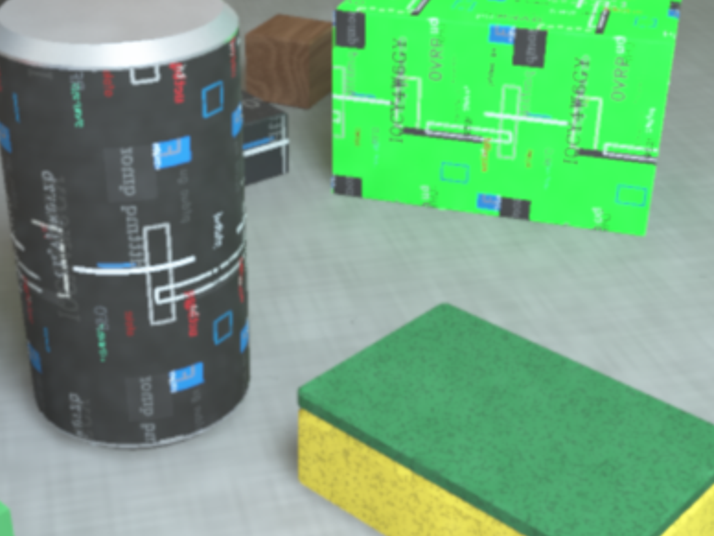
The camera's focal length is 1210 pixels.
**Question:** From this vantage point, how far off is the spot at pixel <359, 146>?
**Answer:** Approximately 48.6 centimeters.

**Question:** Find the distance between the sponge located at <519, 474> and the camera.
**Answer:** Approximately 29.3 centimeters.

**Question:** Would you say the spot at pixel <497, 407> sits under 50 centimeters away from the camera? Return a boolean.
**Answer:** True

